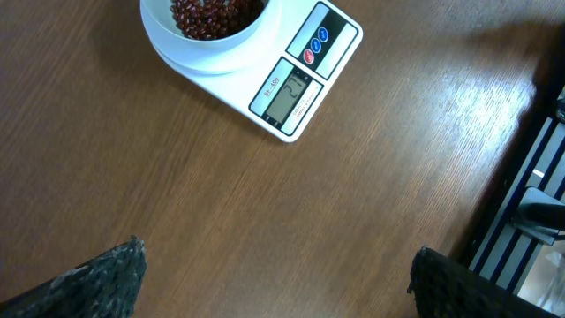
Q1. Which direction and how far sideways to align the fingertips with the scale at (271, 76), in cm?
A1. 1.2 cm to the left

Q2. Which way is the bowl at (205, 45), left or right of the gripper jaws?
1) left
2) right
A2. 1) left

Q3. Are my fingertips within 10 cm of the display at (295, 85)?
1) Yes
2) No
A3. 2) No

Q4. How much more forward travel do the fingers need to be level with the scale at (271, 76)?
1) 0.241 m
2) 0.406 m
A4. 1) 0.241 m

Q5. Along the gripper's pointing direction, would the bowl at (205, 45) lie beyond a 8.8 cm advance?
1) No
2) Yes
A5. 2) Yes

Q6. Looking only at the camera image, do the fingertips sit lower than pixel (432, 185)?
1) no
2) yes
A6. 2) yes

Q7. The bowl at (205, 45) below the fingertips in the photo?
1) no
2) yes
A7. 1) no

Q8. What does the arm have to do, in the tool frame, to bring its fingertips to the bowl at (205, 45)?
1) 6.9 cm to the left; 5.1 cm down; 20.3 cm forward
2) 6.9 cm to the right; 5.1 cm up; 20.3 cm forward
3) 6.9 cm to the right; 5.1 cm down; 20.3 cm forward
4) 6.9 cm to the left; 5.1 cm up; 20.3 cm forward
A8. 4) 6.9 cm to the left; 5.1 cm up; 20.3 cm forward

